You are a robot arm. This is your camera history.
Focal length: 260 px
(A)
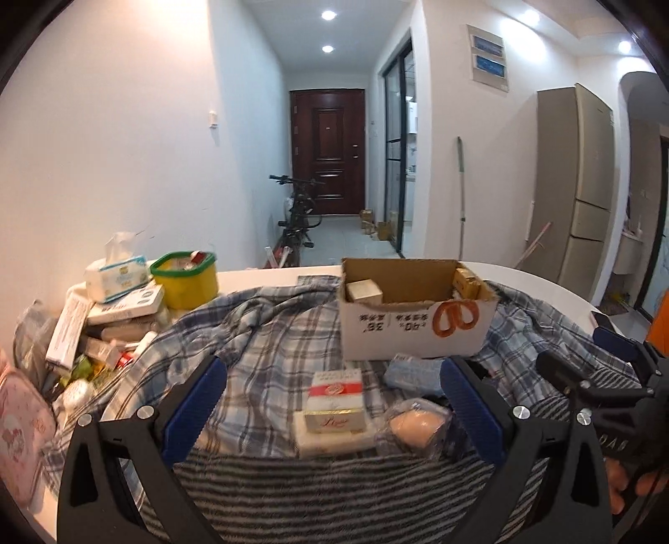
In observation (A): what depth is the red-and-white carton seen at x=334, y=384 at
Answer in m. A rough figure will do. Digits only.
0.26

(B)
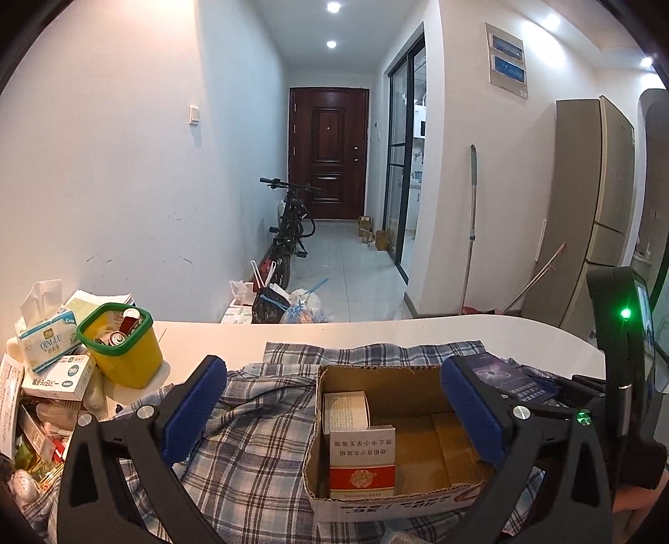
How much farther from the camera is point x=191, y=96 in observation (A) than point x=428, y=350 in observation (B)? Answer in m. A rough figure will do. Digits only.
0.40

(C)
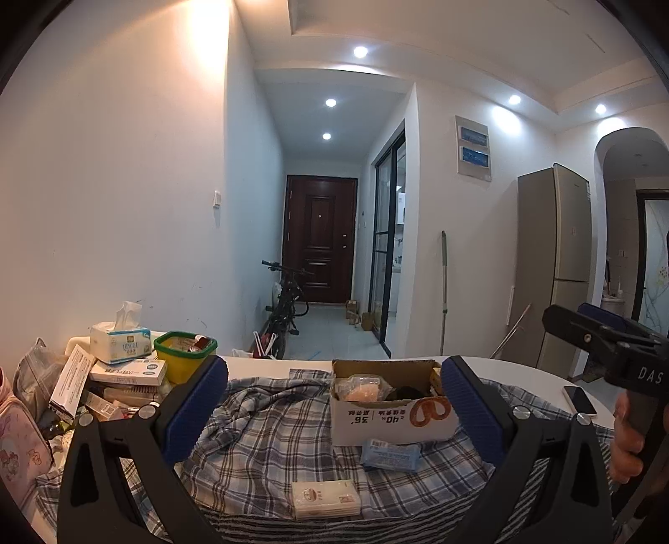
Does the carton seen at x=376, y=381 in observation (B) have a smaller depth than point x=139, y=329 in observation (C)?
yes

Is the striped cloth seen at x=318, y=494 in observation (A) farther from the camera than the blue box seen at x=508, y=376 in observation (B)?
no

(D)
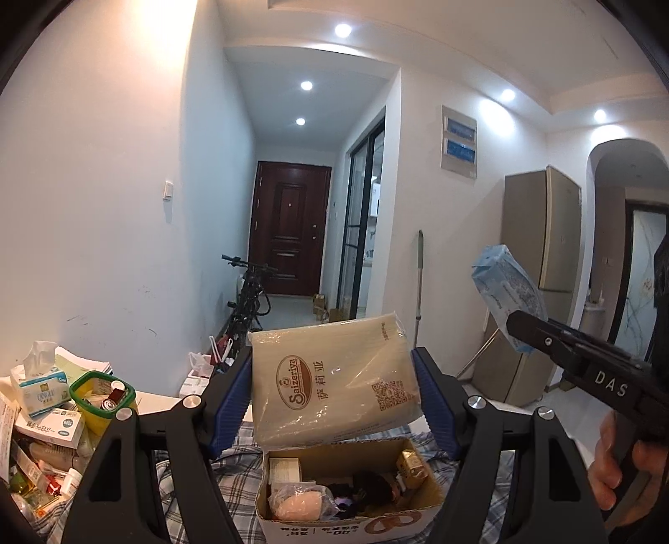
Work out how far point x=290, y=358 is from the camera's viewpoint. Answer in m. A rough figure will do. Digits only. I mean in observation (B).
0.37

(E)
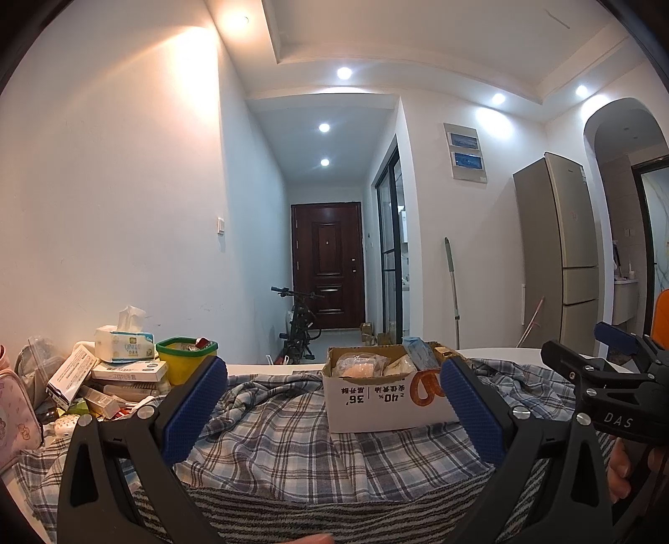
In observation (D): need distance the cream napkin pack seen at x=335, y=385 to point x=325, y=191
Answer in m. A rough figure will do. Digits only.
4.20

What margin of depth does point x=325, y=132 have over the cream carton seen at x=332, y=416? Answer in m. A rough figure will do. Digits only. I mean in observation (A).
3.42

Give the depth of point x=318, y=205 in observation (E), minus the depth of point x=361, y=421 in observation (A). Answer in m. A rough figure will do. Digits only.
4.13

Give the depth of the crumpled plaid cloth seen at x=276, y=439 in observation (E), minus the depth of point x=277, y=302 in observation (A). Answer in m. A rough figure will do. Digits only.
-0.14

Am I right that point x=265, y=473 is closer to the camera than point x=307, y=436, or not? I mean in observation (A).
yes

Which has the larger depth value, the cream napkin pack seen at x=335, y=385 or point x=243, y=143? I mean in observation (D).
point x=243, y=143

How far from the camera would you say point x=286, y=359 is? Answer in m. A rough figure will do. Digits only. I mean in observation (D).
0.10

